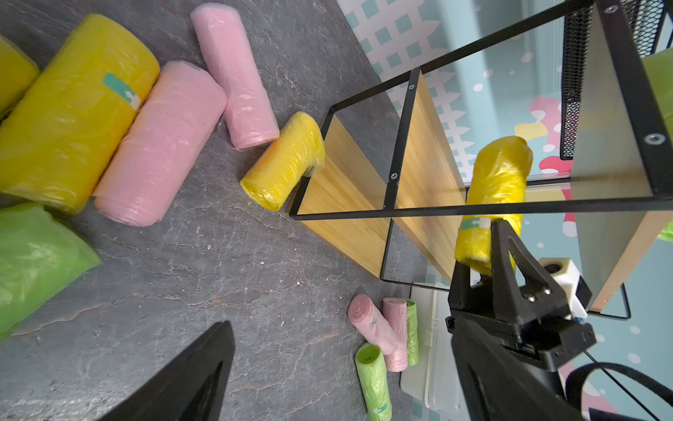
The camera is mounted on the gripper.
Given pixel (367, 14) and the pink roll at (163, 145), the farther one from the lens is pixel (367, 14).
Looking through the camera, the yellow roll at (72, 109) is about 159 millimetres away.
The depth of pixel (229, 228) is 280 millimetres.
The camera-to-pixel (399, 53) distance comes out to 562 millimetres.
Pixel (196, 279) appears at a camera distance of 250 millimetres.
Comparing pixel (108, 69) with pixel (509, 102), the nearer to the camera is pixel (108, 69).
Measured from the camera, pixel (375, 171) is 560 millimetres away.
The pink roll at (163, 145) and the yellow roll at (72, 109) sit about 52 millimetres from each other.
